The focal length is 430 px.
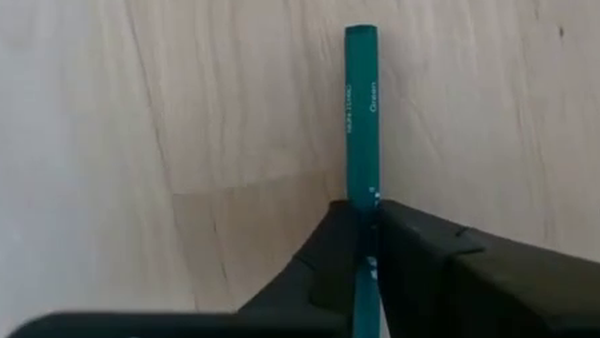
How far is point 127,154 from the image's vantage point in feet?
0.328

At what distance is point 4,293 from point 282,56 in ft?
0.286

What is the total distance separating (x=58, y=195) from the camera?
0.337ft

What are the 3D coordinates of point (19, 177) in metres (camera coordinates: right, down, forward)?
(-0.065, 0.002, 0.102)

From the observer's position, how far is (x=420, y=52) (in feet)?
0.303

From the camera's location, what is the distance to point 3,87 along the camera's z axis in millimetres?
99

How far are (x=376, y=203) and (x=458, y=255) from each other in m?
0.033

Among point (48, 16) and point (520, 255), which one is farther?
point (48, 16)

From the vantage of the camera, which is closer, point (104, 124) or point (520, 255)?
point (520, 255)

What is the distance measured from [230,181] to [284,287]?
0.041m

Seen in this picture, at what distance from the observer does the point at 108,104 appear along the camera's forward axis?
98 millimetres

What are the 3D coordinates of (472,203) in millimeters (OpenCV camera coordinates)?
(40, 8, 97)

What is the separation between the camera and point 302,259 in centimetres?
7.4

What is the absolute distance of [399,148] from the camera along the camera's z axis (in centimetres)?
9.6

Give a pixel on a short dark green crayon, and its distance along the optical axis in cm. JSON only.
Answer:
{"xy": [360, 110], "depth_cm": 9.3}

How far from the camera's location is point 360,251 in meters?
0.097
